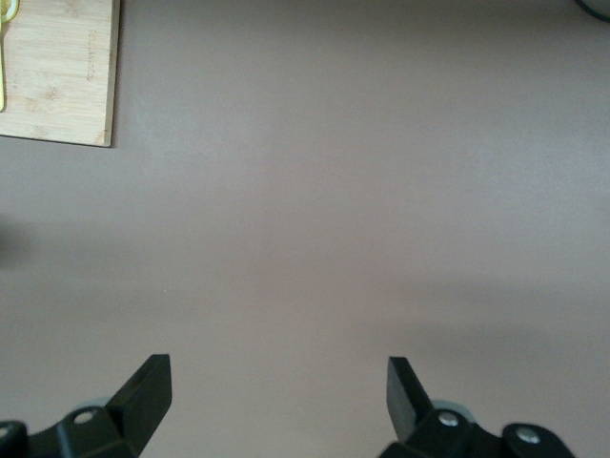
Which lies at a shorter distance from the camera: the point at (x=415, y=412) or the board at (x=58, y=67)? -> the point at (x=415, y=412)
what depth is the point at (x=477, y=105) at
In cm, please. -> roughly 49.9 cm
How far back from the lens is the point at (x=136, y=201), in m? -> roughly 0.535 m
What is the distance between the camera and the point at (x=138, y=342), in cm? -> roughly 55.4 cm
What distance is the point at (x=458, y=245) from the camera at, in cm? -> roughly 51.6 cm
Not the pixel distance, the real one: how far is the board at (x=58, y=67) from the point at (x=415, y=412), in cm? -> roughly 61.9 cm
